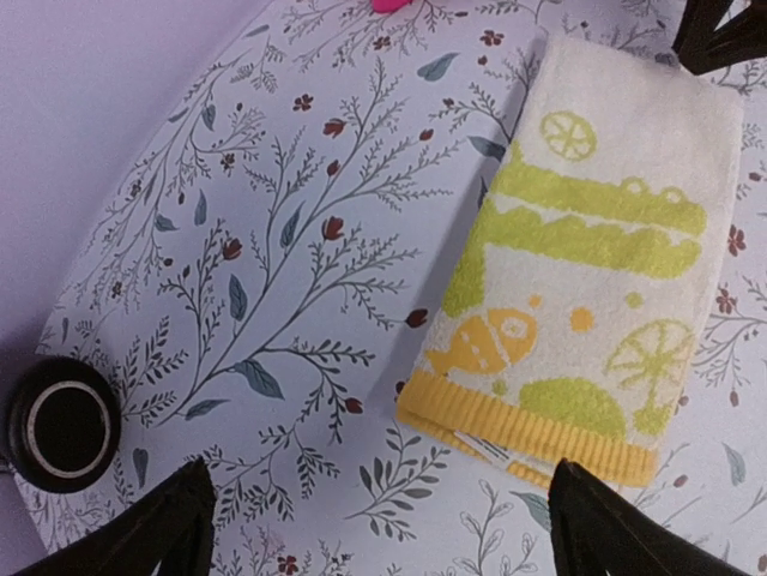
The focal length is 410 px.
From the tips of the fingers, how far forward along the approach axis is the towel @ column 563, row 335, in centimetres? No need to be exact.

8 cm

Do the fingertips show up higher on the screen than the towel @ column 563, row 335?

no

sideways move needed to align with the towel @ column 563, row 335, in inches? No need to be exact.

right: 3 in

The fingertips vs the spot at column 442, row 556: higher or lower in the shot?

higher

